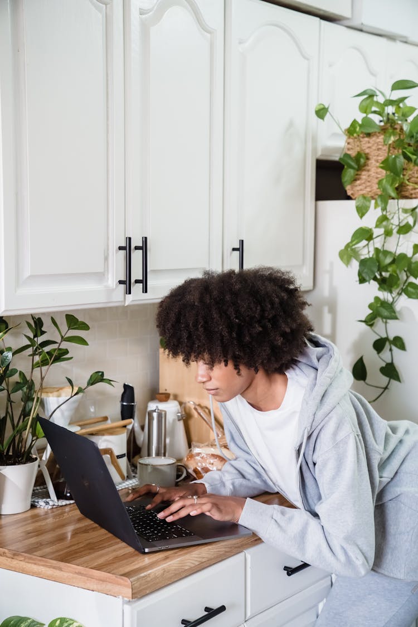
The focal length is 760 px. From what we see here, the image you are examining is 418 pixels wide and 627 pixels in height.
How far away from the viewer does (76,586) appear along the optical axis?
1.49m

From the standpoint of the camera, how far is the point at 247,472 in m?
1.94

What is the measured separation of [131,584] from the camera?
55.5 inches

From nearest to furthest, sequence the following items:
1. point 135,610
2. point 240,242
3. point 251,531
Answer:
point 135,610 < point 251,531 < point 240,242

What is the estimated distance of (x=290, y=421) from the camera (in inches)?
68.2

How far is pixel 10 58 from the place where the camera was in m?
1.58

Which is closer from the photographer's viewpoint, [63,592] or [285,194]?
[63,592]

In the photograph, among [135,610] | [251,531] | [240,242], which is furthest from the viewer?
[240,242]

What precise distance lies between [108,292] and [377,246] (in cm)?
94

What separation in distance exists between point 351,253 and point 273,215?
0.28 m

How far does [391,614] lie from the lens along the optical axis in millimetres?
1829

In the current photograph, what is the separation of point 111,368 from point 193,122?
81 centimetres

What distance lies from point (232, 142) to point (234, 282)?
2.22 feet

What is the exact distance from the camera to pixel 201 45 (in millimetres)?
2027

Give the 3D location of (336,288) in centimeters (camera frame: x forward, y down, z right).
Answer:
(251, -8, 43)

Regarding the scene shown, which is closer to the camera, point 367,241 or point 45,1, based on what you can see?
point 45,1

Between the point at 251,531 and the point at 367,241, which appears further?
the point at 367,241

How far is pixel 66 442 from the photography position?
1.69 meters

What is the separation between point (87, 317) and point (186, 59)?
2.63ft

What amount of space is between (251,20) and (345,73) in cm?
46

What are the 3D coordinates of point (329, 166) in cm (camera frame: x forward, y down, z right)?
(270, -52, 43)

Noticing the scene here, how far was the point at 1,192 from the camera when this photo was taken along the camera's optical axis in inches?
62.6

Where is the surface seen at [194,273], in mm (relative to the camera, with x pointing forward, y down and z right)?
(2090, -111, -41)
